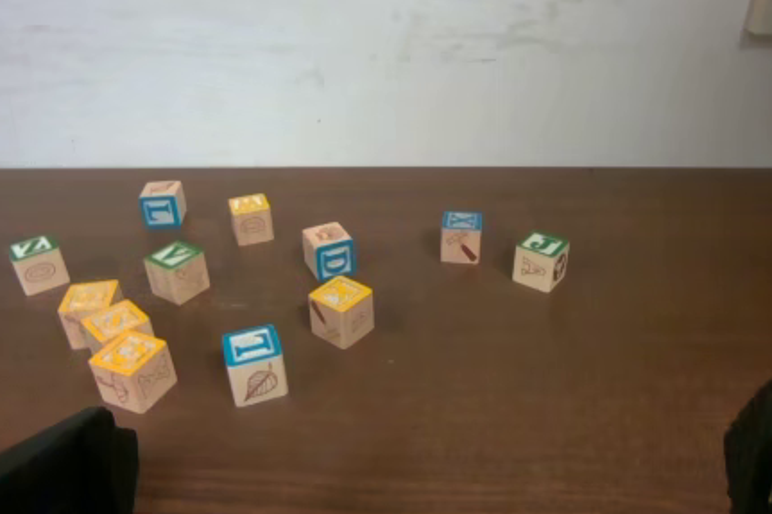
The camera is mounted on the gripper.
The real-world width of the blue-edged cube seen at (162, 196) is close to 37 millimeters.
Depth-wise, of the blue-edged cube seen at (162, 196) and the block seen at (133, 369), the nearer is the block.
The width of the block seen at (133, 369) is 43 millimeters.
